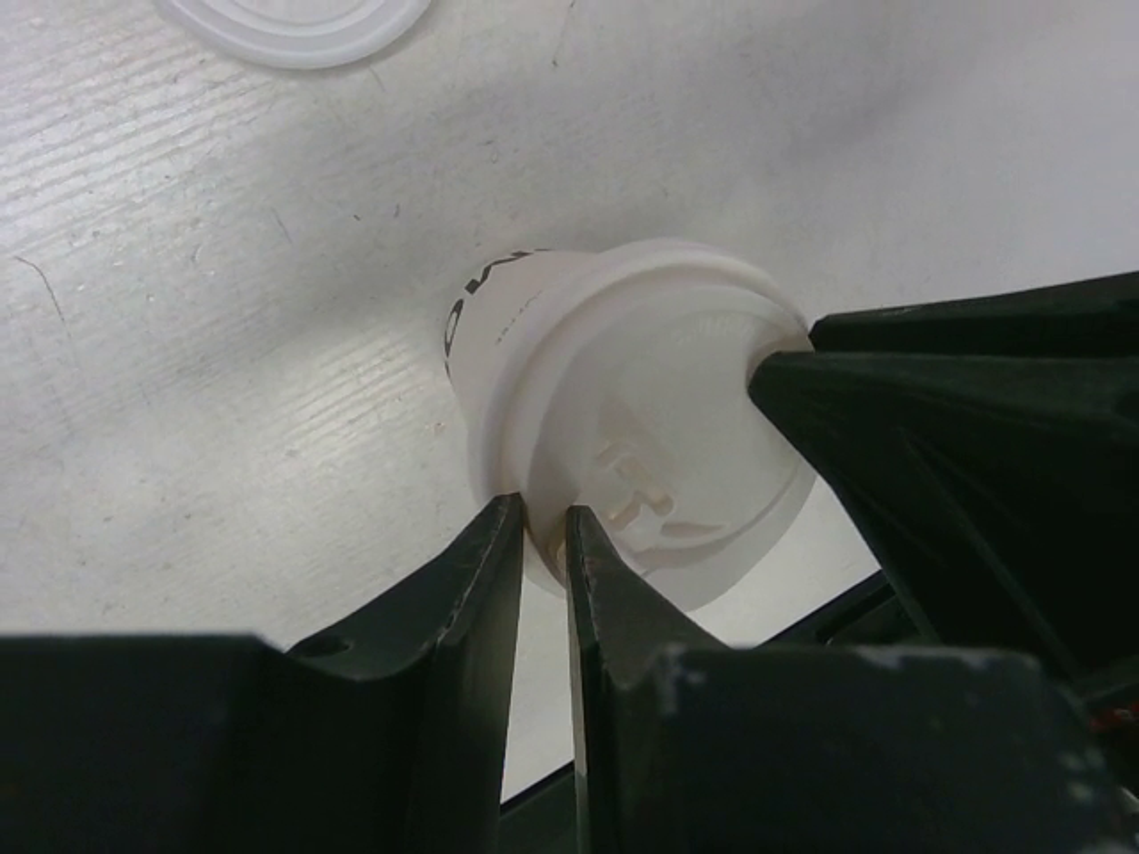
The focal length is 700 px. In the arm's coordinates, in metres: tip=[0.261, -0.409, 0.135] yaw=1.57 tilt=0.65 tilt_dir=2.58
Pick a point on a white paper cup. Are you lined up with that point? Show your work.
White paper cup: pixel (598, 369)
Where the gripper would land if lowered straight down: (542, 515)
Gap right in the image ≈ 0.011 m
Gap up in the image ≈ 0.031 m
Image right, in the arm's axes = (cos(yaw), sin(yaw)) = (cos(1.57), sin(1.57)) = (0.001, 1.000)
Image up, in the arm's axes = (-sin(yaw), cos(yaw)) = (-1.000, 0.001)
Move = gap right × image right + gap up × image up = 0.011 × (0.001, 1.000) + 0.031 × (-1.000, 0.001) = (-0.031, 0.011) m
New position = tip + move = (0.261, -0.409) + (-0.031, 0.011) = (0.230, -0.398) m
Distance to move = √((-0.031)² + 0.011²) = 0.033 m
Lined up (within 0.02 m)? 0.033 ≥ 0.02, so no
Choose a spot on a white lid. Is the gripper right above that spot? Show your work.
White lid: pixel (282, 34)
Where the gripper would land if lowered straight down: (542, 515)
Gap right in the image ≈ -0.039 m
Gap up in the image ≈ 0.105 m
Image right, in the arm's axes = (cos(yaw), sin(yaw)) = (cos(1.57), sin(1.57)) = (0.001, 1.000)
Image up, in the arm's axes = (-sin(yaw), cos(yaw)) = (-1.000, 0.001)
Move = gap right × image right + gap up × image up = -0.039 × (0.001, 1.000) + 0.105 × (-1.000, 0.001) = (-0.105, -0.039) m
New position = tip + move = (0.261, -0.409) + (-0.105, -0.039) = (0.156, -0.448) m
Distance to move = √((-0.105)² + (-0.039)²) = 0.112 m
Lined up (within 0.02 m)? 0.112 ≥ 0.02, so no
